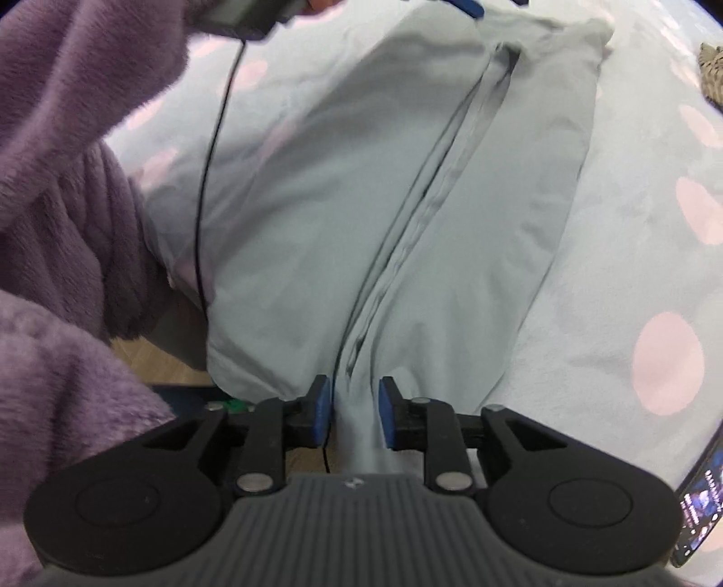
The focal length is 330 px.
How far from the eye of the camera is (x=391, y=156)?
0.215 m

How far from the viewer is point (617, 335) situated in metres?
0.151

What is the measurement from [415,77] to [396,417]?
0.878 feet

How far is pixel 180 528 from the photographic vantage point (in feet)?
0.129

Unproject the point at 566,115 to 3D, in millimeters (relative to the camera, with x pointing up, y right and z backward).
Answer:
(150, 166, -199)

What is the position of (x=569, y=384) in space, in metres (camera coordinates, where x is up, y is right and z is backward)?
(-0.042, 0.115, -0.153)

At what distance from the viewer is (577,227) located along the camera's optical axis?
0.565 feet

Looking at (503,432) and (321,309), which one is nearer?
(503,432)

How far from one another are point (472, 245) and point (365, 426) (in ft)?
0.376

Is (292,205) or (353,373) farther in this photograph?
(292,205)

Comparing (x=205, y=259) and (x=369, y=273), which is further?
(x=205, y=259)

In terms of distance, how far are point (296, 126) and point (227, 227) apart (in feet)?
0.325

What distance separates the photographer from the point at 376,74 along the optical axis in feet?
0.807

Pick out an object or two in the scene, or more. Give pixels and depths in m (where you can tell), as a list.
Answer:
- fuzzy purple sleeve [59, 190]
- thin black cable [208, 158]
- grey-green garment [316, 181]: 0.221 m

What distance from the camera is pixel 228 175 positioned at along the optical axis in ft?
0.819

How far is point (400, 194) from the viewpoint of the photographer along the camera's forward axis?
0.670 ft

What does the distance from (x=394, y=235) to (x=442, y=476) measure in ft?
0.516

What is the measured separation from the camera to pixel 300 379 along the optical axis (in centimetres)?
18.8
